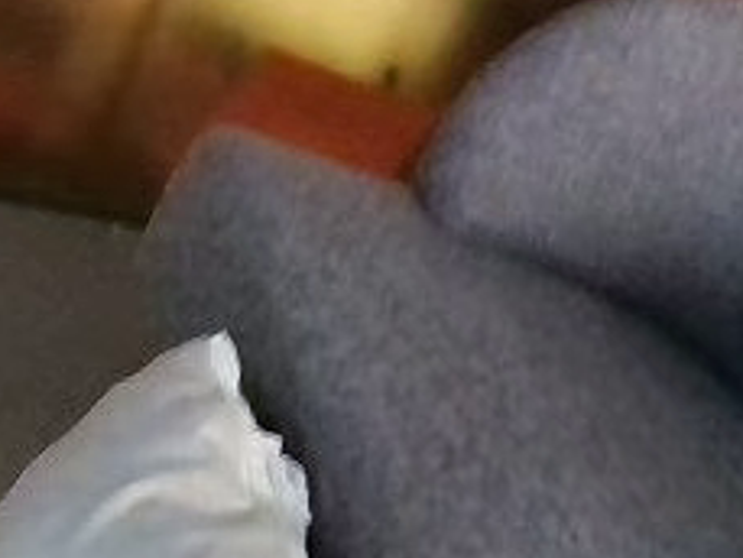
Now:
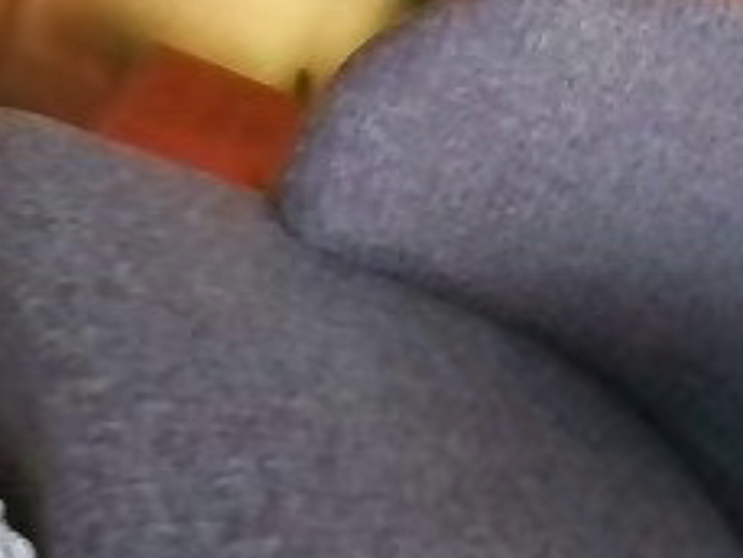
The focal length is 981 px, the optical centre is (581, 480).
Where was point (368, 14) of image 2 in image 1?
[445, 10]
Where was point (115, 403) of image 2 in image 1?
[353, 366]
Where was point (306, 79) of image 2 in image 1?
[394, 75]
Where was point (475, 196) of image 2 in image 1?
[582, 183]
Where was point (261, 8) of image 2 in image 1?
[355, 9]
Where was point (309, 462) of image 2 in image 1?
[490, 409]
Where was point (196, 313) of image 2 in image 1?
[389, 291]
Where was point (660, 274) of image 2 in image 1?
[734, 245]
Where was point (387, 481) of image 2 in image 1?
[545, 424]
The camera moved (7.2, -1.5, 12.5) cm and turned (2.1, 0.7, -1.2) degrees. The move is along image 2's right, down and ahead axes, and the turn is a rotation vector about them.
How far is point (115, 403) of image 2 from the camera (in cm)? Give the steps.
Same point in image 1: (353, 366)
Lens distortion: small
Corrected for the turn = (353, 366) rotated by (-2.1, -0.7, 1.2) degrees = (343, 397)
Shift in x = 343 - 115 = 228 px
Pixels from centre = 343 - 581 = -238 px
Depth = (focal length × move right - pixels from centre × move ahead) / shift = (981 × 7.2 - (-238) × 12.5) / 228 = (7063.2 - (-2975)) / 228 = 10038.2 / 228 = 44.0 cm
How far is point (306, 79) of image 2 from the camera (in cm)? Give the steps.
Same point in image 1: (394, 75)
Lens distortion: small
Corrected for the turn = (394, 75) rotated by (-2.1, -0.7, 1.2) degrees = (392, 112)
Shift in x = 392 - 306 = 86 px
Pixels from centre = 392 - 581 = -189 px
Depth = (focal length × move right - pixels from centre × move ahead) / shift = (981 × 7.2 - (-189) × 12.5) / 86 = (7063.2 - (-2362.5)) / 86 = 9425.7 / 86 = 109.6 cm
